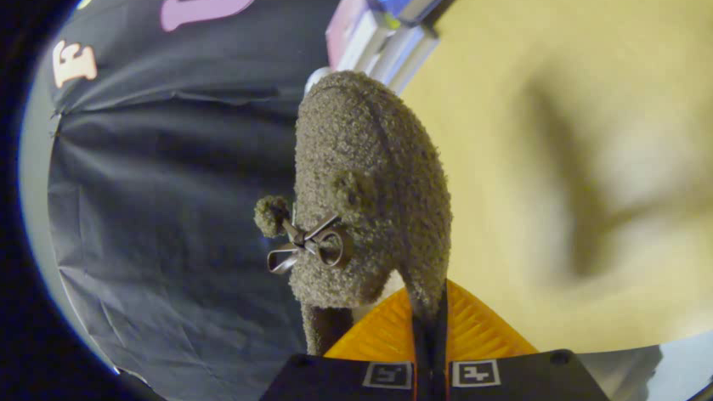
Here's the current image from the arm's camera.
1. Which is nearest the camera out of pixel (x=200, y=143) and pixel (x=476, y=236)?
Pixel (x=476, y=236) sits closer.
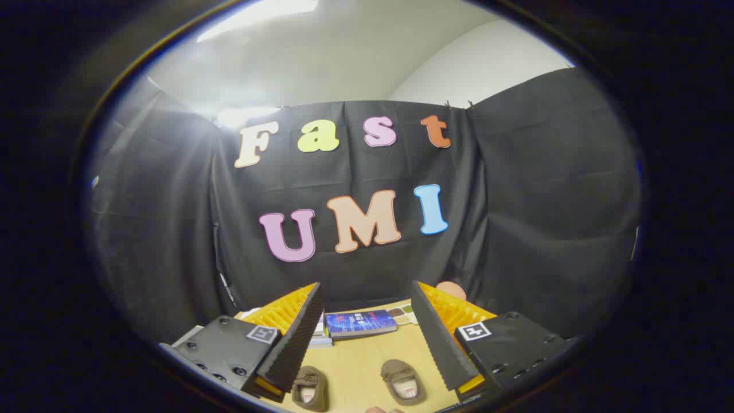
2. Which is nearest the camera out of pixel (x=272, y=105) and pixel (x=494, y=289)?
Pixel (x=494, y=289) sits closer.
